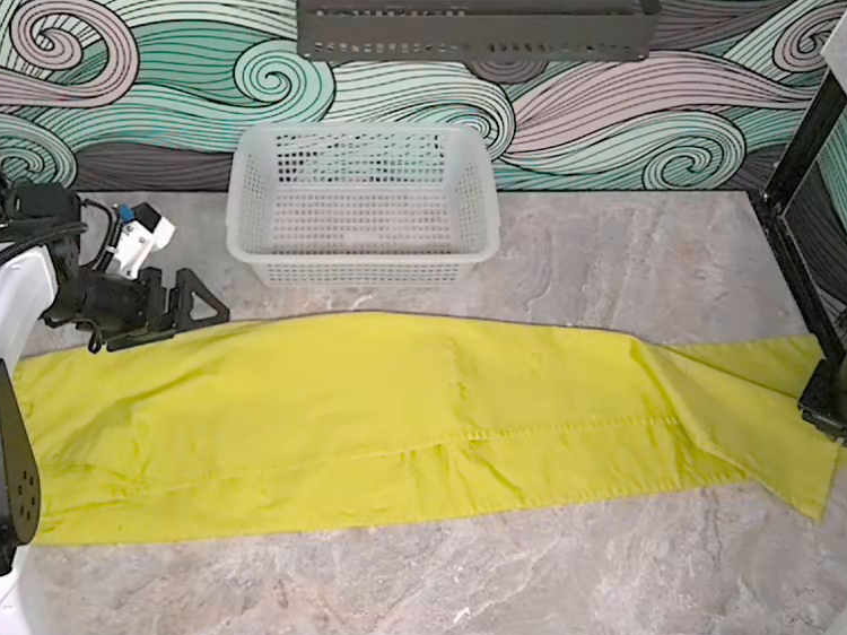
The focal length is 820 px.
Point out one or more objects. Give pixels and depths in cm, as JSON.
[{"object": "white plastic mesh basket", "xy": [317, 207], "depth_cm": 121.4}]
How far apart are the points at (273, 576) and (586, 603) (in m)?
0.330
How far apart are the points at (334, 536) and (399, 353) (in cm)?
23.7
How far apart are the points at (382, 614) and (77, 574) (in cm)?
32.7
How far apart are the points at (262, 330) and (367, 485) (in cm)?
24.3
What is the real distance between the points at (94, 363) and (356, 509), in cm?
36.9
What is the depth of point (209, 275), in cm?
115.1
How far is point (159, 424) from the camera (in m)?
0.977
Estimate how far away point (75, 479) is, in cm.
91.8
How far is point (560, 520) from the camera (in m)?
0.915
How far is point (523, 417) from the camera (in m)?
0.992
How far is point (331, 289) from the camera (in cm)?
111.6
